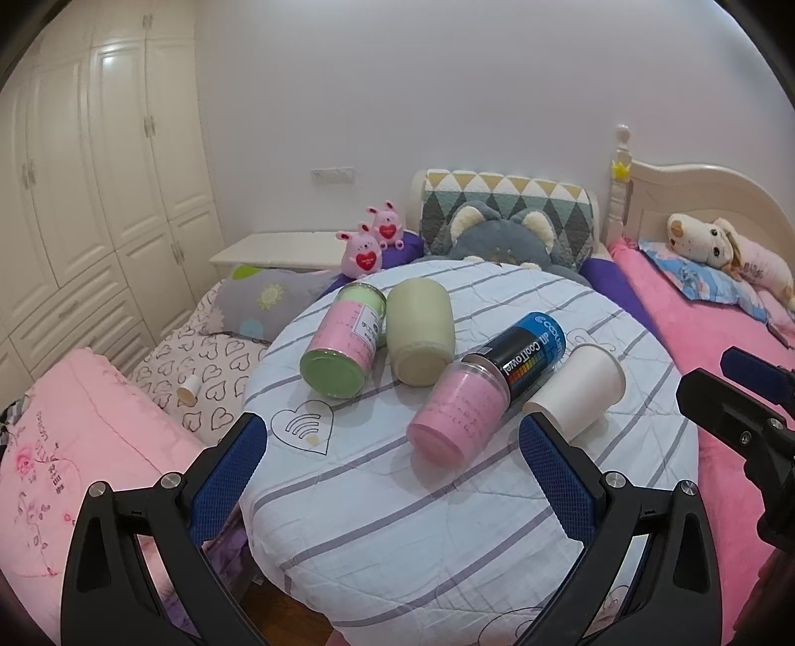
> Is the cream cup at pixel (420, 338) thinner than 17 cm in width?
yes
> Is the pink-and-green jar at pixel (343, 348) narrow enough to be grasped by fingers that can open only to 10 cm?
yes
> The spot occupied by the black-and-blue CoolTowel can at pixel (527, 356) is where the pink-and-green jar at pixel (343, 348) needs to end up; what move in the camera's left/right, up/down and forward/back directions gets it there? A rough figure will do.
right 17 cm, down 1 cm and back 2 cm
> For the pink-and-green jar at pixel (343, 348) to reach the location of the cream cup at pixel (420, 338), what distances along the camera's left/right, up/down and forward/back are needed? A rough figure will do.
right 7 cm, up 1 cm and forward 1 cm
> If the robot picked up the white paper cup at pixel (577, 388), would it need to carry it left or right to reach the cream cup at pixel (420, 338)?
left
